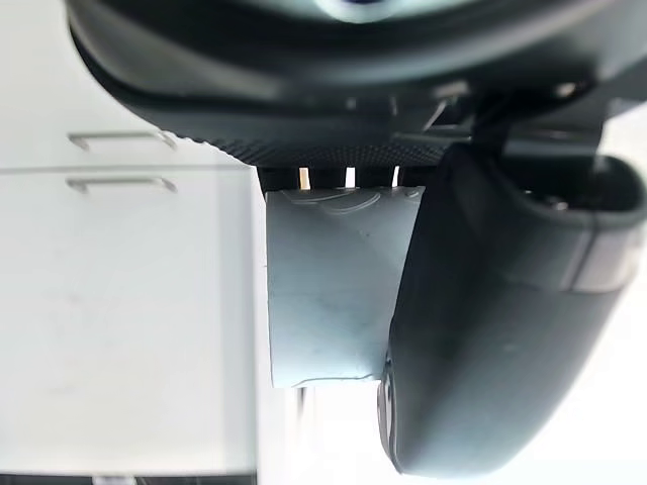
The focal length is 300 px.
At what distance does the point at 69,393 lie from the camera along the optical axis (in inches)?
16.10

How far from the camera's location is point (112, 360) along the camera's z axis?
0.412 metres

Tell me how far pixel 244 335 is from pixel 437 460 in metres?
0.356

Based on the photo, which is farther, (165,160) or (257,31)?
(165,160)

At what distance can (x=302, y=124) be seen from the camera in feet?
0.172

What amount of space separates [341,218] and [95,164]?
0.466 meters

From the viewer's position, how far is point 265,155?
3.05 inches

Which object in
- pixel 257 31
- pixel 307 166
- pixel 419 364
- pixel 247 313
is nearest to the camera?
pixel 257 31

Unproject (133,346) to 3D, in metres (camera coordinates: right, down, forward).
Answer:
(-0.278, 0.121, 0.413)

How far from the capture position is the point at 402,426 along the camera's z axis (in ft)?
0.239

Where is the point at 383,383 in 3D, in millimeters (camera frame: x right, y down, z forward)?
(15, 39, 95)

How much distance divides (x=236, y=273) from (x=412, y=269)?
36.2 cm

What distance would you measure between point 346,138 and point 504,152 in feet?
0.097

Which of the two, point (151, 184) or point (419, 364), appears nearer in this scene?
point (419, 364)

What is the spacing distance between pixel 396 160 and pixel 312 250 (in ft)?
0.120

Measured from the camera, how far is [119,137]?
410 mm

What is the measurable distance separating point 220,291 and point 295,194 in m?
0.344

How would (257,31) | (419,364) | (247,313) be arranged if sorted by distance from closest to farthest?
(257,31) → (419,364) → (247,313)

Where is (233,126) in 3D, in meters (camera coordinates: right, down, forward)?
(-0.019, -0.023, 0.054)

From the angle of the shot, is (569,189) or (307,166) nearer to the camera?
(569,189)

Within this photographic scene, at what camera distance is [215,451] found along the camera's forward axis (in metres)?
0.411

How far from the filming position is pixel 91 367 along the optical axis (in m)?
0.410

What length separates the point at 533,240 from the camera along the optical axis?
40mm
